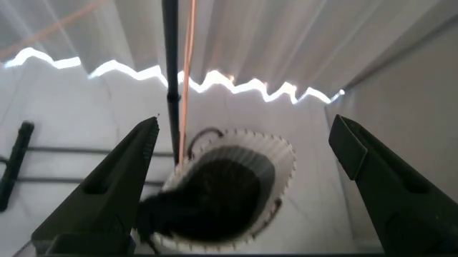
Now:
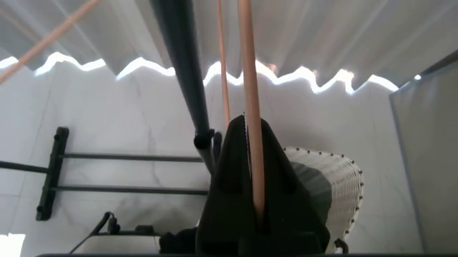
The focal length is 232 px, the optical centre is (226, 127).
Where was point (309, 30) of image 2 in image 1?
[258, 47]
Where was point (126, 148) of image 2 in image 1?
[93, 143]
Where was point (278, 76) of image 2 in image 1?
[235, 85]
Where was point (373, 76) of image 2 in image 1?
[310, 88]
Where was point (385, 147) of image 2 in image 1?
[321, 147]
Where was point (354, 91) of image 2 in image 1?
[297, 101]
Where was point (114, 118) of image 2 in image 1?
[83, 115]
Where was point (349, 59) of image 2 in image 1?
[291, 73]
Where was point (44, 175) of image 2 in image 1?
[4, 166]
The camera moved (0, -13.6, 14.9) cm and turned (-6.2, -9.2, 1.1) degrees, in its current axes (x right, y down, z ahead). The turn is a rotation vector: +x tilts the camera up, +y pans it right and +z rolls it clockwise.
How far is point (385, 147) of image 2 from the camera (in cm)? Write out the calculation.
Match in image 1: (321, 147)
Lens distortion: small
With the camera's turn undone = (321, 147) rotated by (6.2, 9.2, -1.1) degrees = (368, 120)
Shift in y = 120 - 147 = -27 px
Pixels from centre = 120 - 127 = -7 px
Depth = (focal length × move down - pixels from centre × move ahead) / shift = (232 × (-13.6) - (-7) × 14.9) / (-27) = (-3155.2 - (-104.3)) / (-27) = -3050.9 / (-27) = 113.0 cm
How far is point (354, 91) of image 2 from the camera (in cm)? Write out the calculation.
Match in image 1: (297, 101)
Lens distortion: small
With the camera's turn undone = (297, 101) rotated by (6.2, 9.2, -1.1) degrees = (341, 71)
Shift in y = 71 - 91 = -20 px
Pixels from centre = 71 - 127 = -56 px
Depth = (focal length × move down - pixels from centre × move ahead) / shift = (232 × (-13.6) - (-56) × 14.9) / (-20) = (-3155.2 - (-834.4)) / (-20) = -2320.8 / (-20) = 116.0 cm
